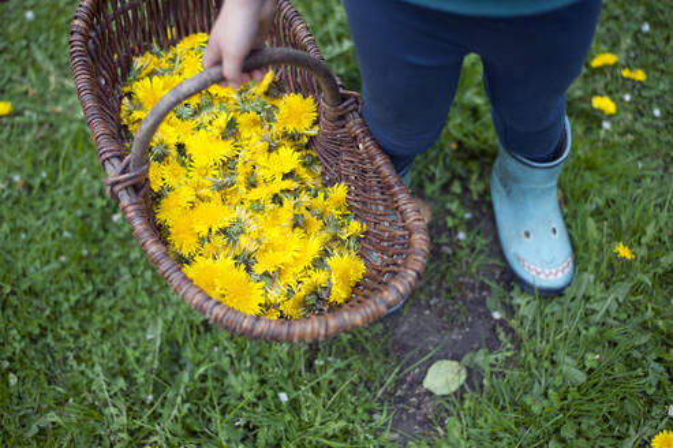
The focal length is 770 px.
The light blue rubber boot at (533, 220) less wide than 50 millimetres?
Answer:
No
which of the yellow dandelion flower at (240, 290) and the light blue rubber boot at (533, 220) does the camera see from farther away
Answer:
The light blue rubber boot
The yellow dandelion flower at (240, 290) — real length, in millimetres?
Answer:
53 millimetres
